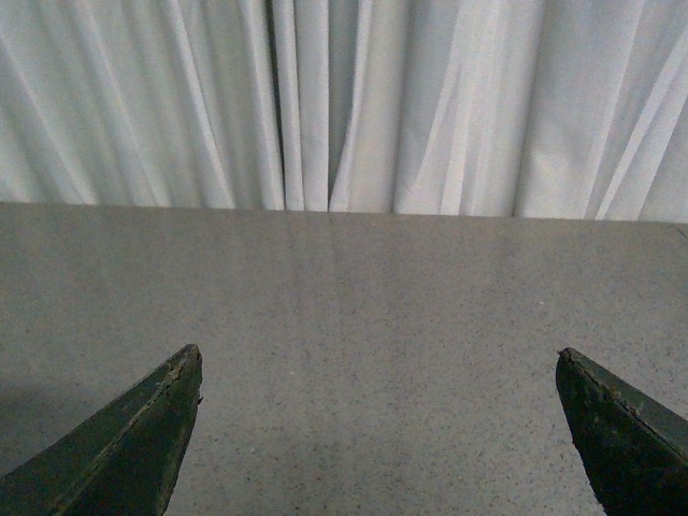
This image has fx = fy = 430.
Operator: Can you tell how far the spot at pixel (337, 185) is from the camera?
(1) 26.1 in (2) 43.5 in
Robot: 1
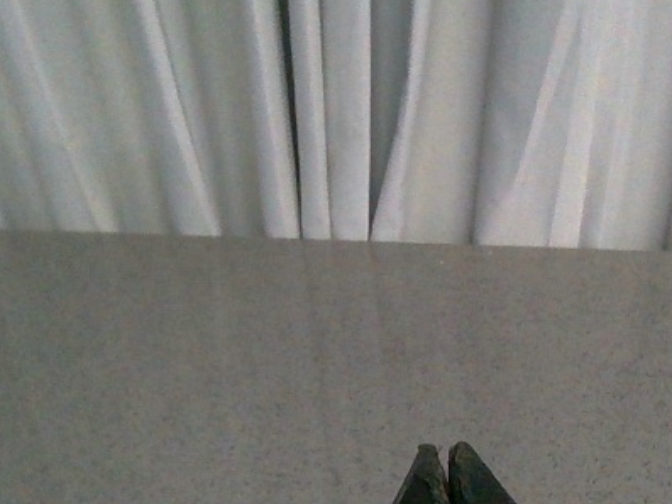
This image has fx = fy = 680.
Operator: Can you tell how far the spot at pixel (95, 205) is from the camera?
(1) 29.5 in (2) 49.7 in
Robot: 1
